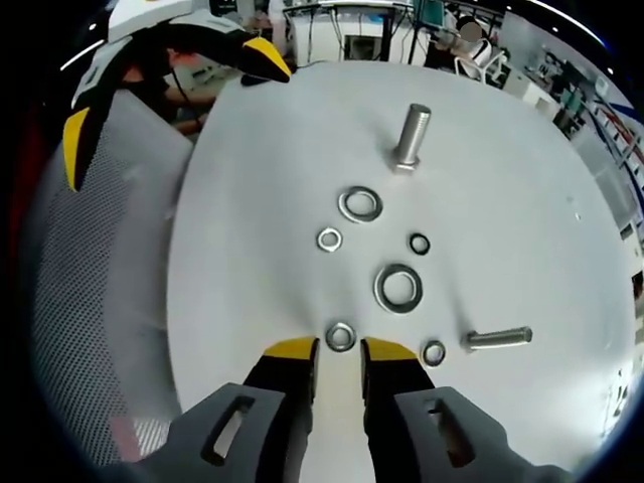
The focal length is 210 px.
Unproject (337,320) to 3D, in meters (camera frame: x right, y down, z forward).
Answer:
(0.005, 0.047, 0.129)

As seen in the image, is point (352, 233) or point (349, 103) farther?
point (349, 103)

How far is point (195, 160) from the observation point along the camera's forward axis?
19.9cm

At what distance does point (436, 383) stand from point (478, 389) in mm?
41

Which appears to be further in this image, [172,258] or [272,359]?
[172,258]

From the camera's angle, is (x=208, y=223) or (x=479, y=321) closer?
(x=479, y=321)

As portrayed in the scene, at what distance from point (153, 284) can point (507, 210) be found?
0.351 meters

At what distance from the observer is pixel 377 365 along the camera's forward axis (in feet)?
0.253

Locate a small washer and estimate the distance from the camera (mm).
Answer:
(340, 336), 124 mm

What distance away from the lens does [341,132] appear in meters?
0.207

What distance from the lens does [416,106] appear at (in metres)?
0.127

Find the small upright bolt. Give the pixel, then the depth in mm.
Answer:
[497, 338], 86 mm

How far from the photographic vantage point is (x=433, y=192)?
17.1cm

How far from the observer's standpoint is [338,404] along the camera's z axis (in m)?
0.105

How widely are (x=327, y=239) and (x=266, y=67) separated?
0.130 meters

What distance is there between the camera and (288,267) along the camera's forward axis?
0.472ft

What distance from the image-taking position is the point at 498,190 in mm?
177

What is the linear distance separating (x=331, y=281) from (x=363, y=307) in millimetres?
27

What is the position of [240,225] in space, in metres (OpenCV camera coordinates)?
(-0.071, -0.016, 0.159)
